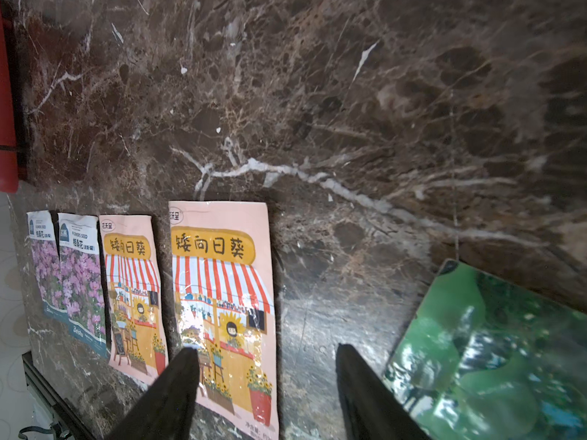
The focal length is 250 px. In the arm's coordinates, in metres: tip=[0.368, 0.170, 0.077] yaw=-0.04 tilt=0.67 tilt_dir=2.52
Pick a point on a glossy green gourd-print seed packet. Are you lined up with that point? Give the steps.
Glossy green gourd-print seed packet: at (503, 367)
Where the gripper would land if lowered vertically: (325, 298)
Gap right in the picture ≈ 0.079 m
Gap up in the picture ≈ -0.007 m
Picture right, in the arm's axes = (cos(yaw), sin(yaw)) = (cos(-0.04), sin(-0.04)) = (0.999, -0.040)
Picture up, in the arm's axes = (-sin(yaw), cos(yaw)) = (0.040, 0.999)
Move = gap right · picture right + gap up · picture up = 0.079 · (0.999, -0.040) + (-0.007) · (0.040, 0.999) = (0.079, -0.010) m
Target = tip + move = (0.368, 0.170) + (0.079, -0.010) = (0.447, 0.160) m
Length of the move = √(0.079² + (-0.010)²) = 0.080 m
Lined up (within 0.02 m)? 0.080 ≥ 0.02, so no
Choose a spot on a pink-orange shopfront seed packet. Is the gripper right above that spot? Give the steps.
Pink-orange shopfront seed packet: at (222, 263)
Where the gripper would land if lowered vertically: (325, 298)
Gap right in the picture ≈ -0.079 m
Gap up in the picture ≈ 0.008 m
Picture right, in the arm's axes = (cos(yaw), sin(yaw)) = (cos(-0.04), sin(-0.04)) = (0.999, -0.040)
Picture up, in the arm's axes = (-sin(yaw), cos(yaw)) = (0.040, 0.999)
Move = gap right · picture right + gap up · picture up = -0.079 · (0.999, -0.040) + 0.008 · (0.040, 0.999) = (-0.079, 0.011) m
Target = tip + move = (0.368, 0.170) + (-0.079, 0.011) = (0.289, 0.181) m
Length of the move = √((-0.079)² + 0.011²) = 0.080 m
Lined up (within 0.02 m)? 0.080 ≥ 0.02, so no
